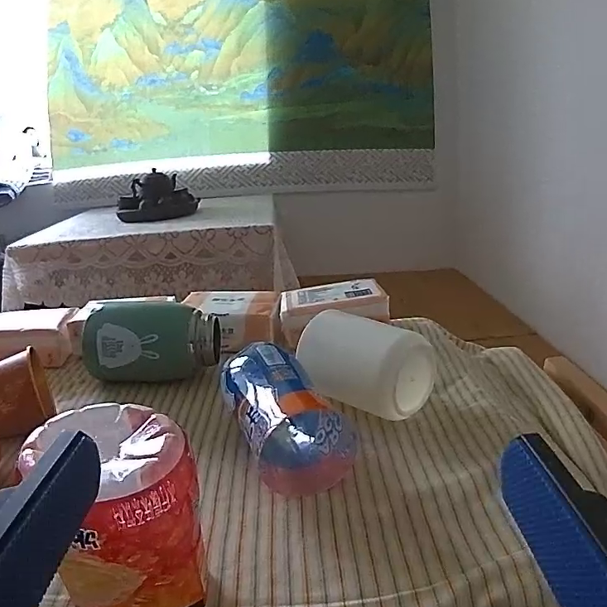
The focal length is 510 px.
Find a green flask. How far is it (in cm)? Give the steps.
Position in the image: (143, 343)
Endpoints: (150, 300), (150, 382)
Size in the image = 382 − 300 = 82 px
Actual size ≈ 7.7 cm
Distance from the camera = focal length × actual size ÷ size in the image = 510 × 7.7 ÷ 82 = 47.9 cm
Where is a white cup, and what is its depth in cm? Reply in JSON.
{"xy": [367, 363], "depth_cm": 37.8}
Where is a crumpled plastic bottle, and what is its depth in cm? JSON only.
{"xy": [292, 421], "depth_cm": 30.0}
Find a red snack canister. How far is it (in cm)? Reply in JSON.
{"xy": [135, 525], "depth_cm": 18.3}
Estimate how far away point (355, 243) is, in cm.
196.2
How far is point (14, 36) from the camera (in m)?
2.142
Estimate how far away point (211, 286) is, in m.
1.221
